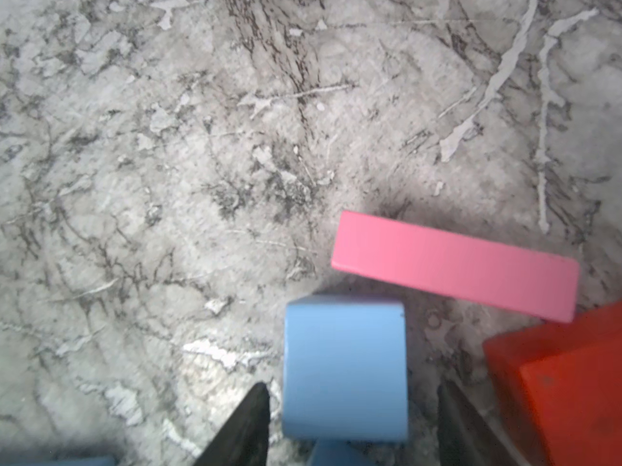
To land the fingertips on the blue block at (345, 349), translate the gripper 0.1 inches left, 1.0 inches up and 0.2 inches back.
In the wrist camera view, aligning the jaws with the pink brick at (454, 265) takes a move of 1.0 inches right and 1.6 inches up.
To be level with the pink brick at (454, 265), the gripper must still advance 0.3 inches.
